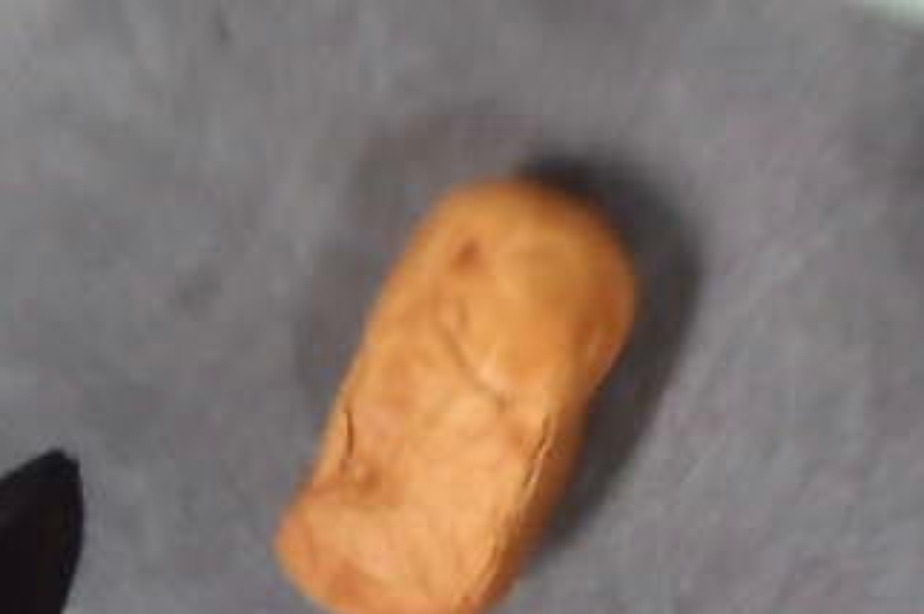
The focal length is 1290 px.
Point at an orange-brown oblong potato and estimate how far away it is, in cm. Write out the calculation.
Location: (500, 319)
Endpoints: (355, 364), (574, 457)
Apparent size = sqrt((574 - 355)^2 + (457 - 364)^2) = 238 px
Actual size: about 4.6 cm
Distance = focal length * actual size / apparent size = 1290 * 4.6 / 238 = 24.9 cm
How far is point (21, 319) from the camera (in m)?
0.317
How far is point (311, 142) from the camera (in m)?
0.300
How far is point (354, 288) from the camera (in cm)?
29.5
